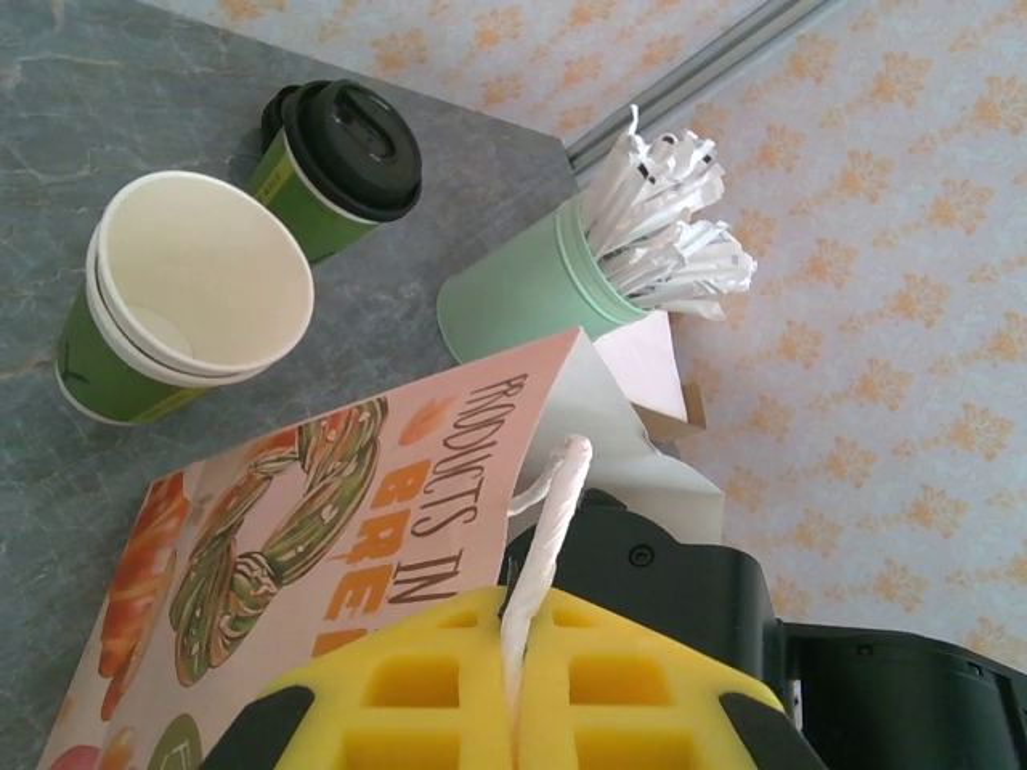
the black lid at (355, 148) grip opening ... 3.5 inches
closer to viewer the black lid at (355, 148) vs the mint-green cup at (539, 287) ... the black lid
Euclidean distance the mint-green cup at (539, 287) to the black lid at (355, 148) ... 6.6 inches
